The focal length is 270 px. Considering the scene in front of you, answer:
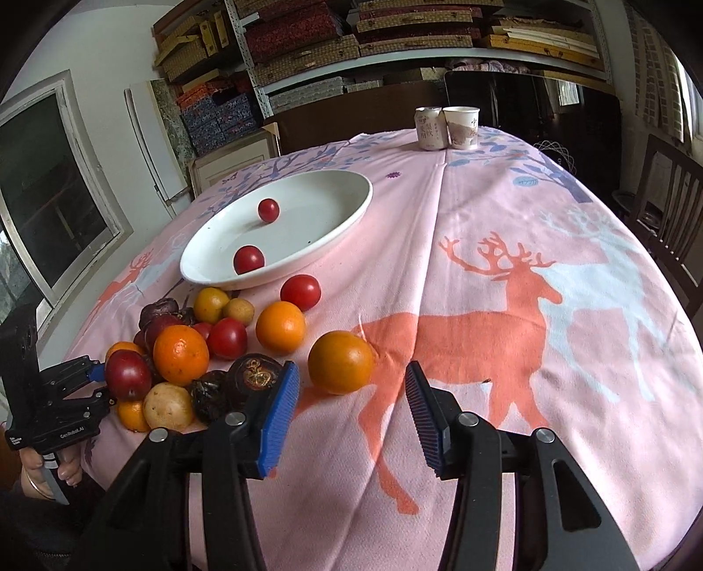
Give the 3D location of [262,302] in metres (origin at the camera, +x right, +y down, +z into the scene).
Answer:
(-0.085, 0.003, 0.244)

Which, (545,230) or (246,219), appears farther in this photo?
(246,219)

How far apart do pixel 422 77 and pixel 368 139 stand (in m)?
0.754

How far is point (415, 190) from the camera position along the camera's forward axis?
0.340 meters

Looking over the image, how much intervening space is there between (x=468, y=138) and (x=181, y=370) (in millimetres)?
565

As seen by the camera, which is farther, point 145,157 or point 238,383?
point 145,157

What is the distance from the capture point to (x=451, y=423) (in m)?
0.073

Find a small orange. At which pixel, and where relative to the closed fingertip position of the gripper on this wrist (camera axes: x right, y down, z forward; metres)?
(341,361), offset (-0.008, -0.003, 0.014)

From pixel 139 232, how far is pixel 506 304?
5.395 feet

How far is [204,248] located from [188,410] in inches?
9.93

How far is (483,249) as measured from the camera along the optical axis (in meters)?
0.221

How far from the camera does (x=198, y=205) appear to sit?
1.921ft

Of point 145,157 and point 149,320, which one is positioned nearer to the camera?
point 149,320

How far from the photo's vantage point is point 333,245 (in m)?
0.247

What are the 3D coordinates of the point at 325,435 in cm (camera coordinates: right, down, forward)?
(-1.6, 7.6, 13.8)

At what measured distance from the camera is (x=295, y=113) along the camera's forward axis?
112.5 centimetres

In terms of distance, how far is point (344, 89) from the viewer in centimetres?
105.8

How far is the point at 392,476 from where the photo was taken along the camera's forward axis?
111 mm
